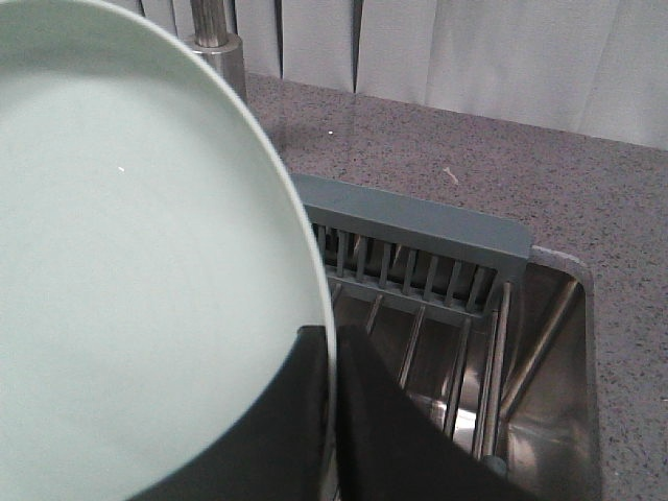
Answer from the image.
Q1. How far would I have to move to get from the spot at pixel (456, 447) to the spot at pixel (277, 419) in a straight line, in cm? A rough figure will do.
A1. about 3 centimeters

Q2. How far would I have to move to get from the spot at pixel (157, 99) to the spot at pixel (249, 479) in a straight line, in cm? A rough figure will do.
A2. about 11 centimeters

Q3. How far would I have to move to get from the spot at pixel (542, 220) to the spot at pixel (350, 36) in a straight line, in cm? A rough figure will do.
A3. about 25 centimeters

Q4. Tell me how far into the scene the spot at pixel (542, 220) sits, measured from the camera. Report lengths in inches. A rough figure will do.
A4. about 15 inches

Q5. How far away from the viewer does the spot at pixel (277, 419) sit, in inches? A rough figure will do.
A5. about 3 inches

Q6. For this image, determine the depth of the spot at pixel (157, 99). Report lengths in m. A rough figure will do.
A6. about 0.14 meters

